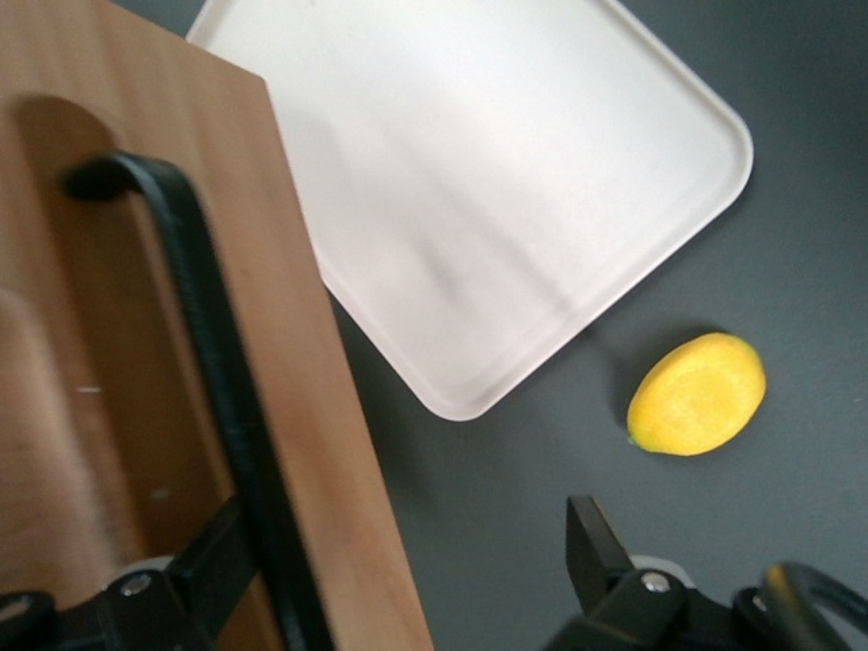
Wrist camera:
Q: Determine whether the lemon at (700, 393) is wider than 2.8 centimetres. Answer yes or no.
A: Yes
